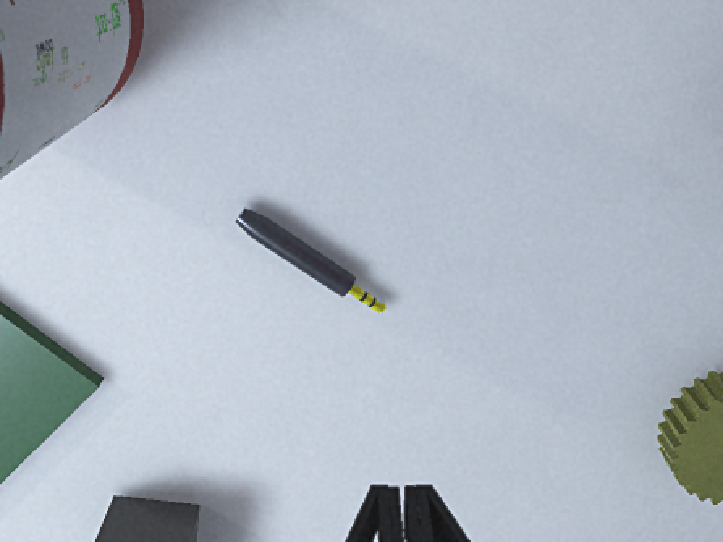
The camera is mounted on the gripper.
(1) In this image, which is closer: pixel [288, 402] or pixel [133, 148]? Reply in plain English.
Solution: Pixel [288, 402] and pixel [133, 148] differ in depth, and the closer of them is pixel [133, 148].
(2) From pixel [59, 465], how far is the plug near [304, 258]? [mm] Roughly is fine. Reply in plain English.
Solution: Pixel [59, 465] and the plug near [304, 258] sit about 124 millimeters from each other.
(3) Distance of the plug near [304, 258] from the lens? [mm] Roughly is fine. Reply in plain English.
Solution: Measured from the camera, the plug near [304, 258] is 227 millimeters away.
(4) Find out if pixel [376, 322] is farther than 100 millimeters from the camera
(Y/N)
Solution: Y
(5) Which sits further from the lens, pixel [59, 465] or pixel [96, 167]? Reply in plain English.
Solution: Ranking pixel [96, 167] and pixel [59, 465] by depth, the farther comes out as pixel [59, 465].
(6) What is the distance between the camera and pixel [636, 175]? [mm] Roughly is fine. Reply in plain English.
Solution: Seen from the camera, pixel [636, 175] lies at a depth of 227 millimeters.
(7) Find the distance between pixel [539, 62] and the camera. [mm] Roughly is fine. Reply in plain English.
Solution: Pixel [539, 62] sits 213 millimeters from the camera.
